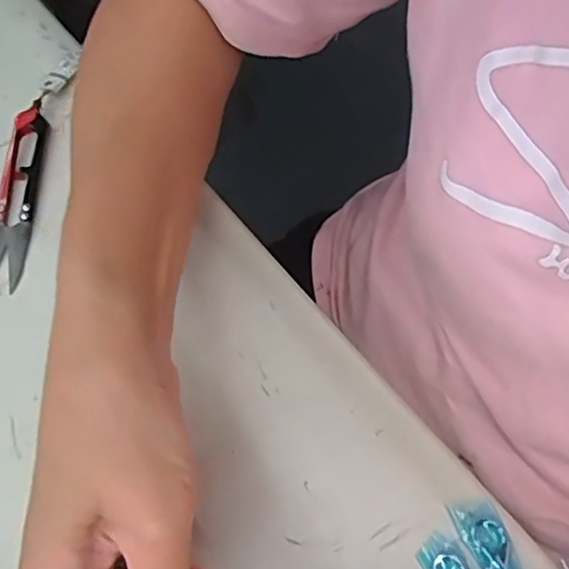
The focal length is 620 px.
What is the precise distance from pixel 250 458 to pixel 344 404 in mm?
49

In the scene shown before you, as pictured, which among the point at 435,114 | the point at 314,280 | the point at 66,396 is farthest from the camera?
the point at 314,280

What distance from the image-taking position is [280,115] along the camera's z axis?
1.767ft

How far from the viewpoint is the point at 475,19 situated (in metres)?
0.223

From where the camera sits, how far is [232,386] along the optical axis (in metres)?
0.291

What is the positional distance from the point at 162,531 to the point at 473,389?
0.641 ft

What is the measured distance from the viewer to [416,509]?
26.4cm

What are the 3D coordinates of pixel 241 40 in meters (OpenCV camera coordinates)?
(-0.021, -0.117, 0.298)

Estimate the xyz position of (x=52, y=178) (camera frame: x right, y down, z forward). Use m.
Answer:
(-0.129, -0.058, 0.341)

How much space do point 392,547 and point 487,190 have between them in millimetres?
152

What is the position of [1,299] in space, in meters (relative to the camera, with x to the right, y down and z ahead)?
(-0.146, 0.008, 0.315)

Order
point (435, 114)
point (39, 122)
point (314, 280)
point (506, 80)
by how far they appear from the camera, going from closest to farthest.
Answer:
1. point (506, 80)
2. point (435, 114)
3. point (39, 122)
4. point (314, 280)

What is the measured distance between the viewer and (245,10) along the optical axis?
11.18 inches

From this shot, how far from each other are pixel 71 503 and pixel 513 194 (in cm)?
19.0

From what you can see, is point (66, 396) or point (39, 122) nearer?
point (66, 396)

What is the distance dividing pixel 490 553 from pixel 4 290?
260mm

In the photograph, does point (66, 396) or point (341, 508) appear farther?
point (341, 508)

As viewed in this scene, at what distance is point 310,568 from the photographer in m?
0.257

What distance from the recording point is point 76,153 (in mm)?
260

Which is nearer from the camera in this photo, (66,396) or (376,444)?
(66,396)

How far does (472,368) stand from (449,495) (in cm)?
7.6

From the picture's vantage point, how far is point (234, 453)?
0.277m

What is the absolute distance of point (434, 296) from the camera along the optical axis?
321mm
